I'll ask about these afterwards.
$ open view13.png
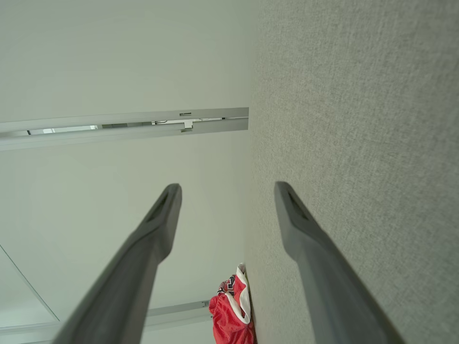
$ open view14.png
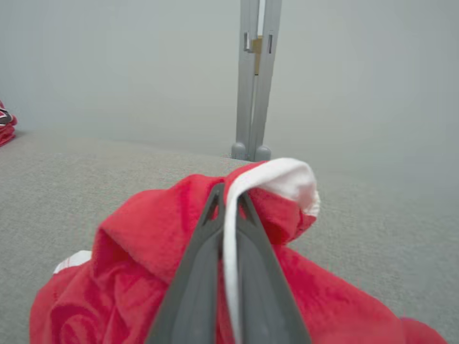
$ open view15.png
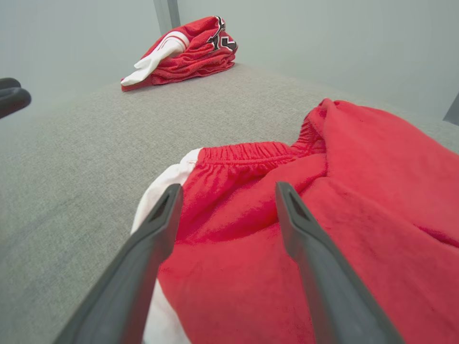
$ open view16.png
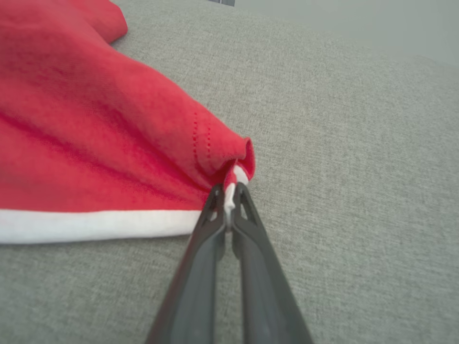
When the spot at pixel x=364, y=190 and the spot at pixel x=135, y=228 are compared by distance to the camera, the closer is the spot at pixel x=135, y=228.
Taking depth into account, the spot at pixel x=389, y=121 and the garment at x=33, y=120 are 22.2 cm apart.
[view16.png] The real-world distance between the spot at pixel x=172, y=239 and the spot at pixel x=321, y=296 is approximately 6.9 cm.
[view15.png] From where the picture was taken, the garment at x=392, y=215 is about 10.4 cm away.
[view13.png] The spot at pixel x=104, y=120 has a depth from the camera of 65.7 cm.
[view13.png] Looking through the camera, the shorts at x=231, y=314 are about 54.9 cm away.
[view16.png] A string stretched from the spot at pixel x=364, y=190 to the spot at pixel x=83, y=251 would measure 14.5 cm.
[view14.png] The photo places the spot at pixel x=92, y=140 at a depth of 39.7 cm.
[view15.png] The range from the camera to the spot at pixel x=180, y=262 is 13.9 cm.
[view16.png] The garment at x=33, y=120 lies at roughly 10.4 cm from the camera.
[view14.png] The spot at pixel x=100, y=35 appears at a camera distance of 58.0 cm.
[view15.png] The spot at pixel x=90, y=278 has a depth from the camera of 16.2 cm.
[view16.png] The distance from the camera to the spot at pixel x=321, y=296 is 10.2 cm.
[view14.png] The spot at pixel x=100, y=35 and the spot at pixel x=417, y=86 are 73.1 cm apart.
